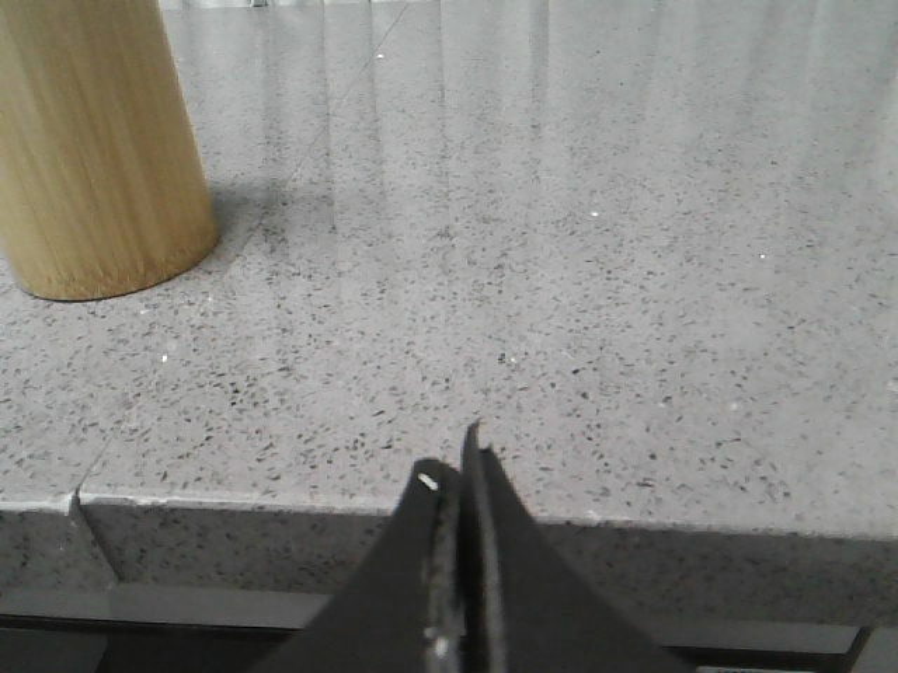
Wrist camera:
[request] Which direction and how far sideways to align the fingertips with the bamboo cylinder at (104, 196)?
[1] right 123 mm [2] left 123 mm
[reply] [2] left 123 mm
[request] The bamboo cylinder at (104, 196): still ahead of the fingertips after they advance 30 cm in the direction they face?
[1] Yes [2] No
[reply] [2] No
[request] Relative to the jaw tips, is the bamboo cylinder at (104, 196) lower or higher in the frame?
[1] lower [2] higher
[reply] [2] higher
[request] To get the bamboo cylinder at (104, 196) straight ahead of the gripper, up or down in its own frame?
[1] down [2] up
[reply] [2] up
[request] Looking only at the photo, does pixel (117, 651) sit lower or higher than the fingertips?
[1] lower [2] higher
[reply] [1] lower
